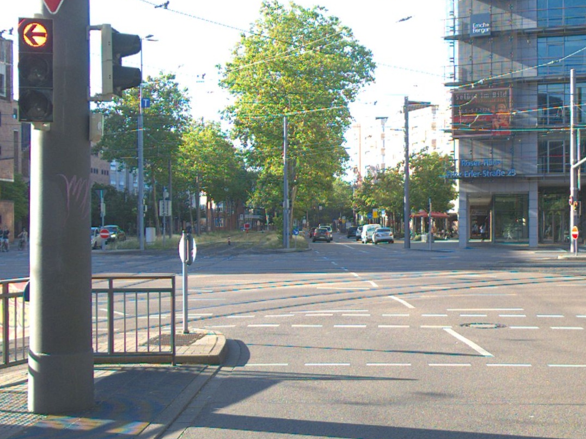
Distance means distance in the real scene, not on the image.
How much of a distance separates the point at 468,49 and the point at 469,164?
8.31m

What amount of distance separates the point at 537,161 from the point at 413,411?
56.9 meters

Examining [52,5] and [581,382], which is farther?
[581,382]

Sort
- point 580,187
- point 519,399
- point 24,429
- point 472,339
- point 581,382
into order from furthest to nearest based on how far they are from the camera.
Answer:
1. point 580,187
2. point 472,339
3. point 581,382
4. point 519,399
5. point 24,429

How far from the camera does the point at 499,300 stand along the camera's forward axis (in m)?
18.2

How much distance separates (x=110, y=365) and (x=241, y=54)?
207ft

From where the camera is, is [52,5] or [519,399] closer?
[52,5]

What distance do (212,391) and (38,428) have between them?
196 cm

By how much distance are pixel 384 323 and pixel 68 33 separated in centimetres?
810

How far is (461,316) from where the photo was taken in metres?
15.3

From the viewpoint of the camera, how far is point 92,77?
7763 mm

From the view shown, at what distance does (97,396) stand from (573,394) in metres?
4.37

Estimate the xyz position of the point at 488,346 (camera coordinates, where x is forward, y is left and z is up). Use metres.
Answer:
(11.57, -2.62, -1.62)

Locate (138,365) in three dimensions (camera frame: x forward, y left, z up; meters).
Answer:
(10.12, 1.74, -1.57)

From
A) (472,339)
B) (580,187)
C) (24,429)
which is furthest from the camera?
(580,187)

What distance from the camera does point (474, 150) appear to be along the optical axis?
209 ft

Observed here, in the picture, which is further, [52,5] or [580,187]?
[580,187]

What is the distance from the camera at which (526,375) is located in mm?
9200

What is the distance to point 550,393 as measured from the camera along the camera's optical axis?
8.12 metres

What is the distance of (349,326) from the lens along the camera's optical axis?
14021 mm

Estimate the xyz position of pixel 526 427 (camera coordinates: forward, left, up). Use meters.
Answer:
(6.81, -1.84, -1.57)

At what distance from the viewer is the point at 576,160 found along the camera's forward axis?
5720 centimetres

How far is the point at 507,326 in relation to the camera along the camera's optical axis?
45.5 ft
